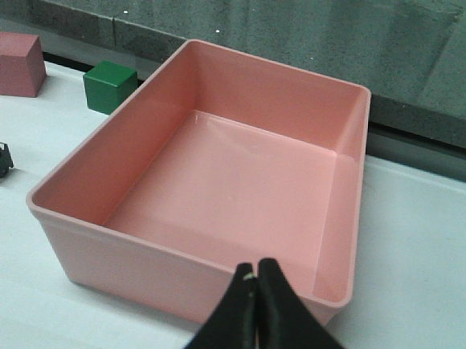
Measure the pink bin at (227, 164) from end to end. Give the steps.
Physical size ≈ 23.7 cm
Edge pixels: (78, 147), (357, 225)
Size in pixels = sqrt((357 - 78)^2 + (225 - 147)^2) = 290 px
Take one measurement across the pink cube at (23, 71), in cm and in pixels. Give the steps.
Physical size ≈ 7.9 cm
Edge pixels: (23, 34), (23, 95)
Size in pixels = 95 - 34 = 61 px
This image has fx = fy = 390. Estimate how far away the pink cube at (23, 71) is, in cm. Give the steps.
Distance = focal length * physical size / size in pixels = 390 * 7.9 / 61 = 50.5 cm
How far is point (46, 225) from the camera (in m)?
0.29
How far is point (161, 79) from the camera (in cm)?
44.2
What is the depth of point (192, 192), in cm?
44.6
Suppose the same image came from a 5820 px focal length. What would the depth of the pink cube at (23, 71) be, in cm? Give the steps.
Distance = focal length * physical size / size in pixels = 5820 * 7.9 / 61 = 753.7 cm
